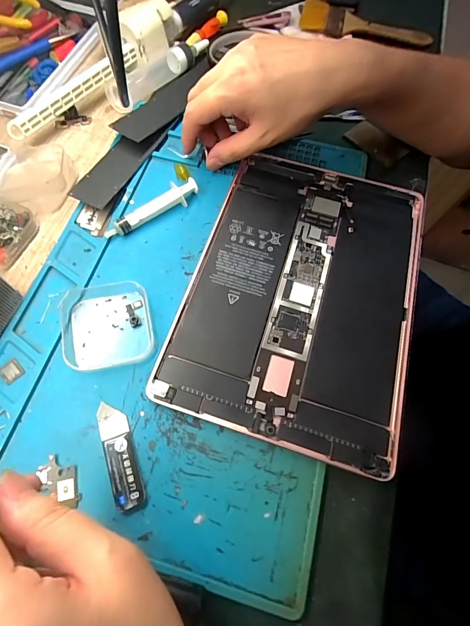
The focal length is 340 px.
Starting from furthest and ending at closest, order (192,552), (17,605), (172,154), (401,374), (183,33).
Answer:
(183,33) > (172,154) > (401,374) > (192,552) > (17,605)

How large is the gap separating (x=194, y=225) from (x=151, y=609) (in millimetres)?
252

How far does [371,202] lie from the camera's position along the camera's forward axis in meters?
0.311

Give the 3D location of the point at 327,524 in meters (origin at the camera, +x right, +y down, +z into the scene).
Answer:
(0.058, 0.133, 0.219)

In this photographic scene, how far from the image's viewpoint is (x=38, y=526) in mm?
137

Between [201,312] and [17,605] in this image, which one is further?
[201,312]

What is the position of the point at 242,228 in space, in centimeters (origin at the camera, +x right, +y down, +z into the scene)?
(0.7, -7.5, 29.3)

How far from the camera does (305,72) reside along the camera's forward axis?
23.9 centimetres

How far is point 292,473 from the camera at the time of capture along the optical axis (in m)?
0.228

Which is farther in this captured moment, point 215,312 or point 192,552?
point 215,312

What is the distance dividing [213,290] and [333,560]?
194 mm

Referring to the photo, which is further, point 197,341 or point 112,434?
point 197,341

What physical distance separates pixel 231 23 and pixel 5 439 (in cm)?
47.4

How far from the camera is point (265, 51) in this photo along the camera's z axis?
0.798 feet

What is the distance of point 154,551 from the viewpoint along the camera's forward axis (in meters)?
0.207

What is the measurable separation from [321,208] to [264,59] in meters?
0.125

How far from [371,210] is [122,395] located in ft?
0.867

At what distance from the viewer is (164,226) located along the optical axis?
293mm

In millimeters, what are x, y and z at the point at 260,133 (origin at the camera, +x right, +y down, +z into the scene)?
(20, -146, 269)

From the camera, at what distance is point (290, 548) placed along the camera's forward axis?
21.3 centimetres

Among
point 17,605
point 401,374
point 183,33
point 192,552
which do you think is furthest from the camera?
point 183,33

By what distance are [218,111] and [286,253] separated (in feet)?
0.411

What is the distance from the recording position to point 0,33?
34.6 centimetres
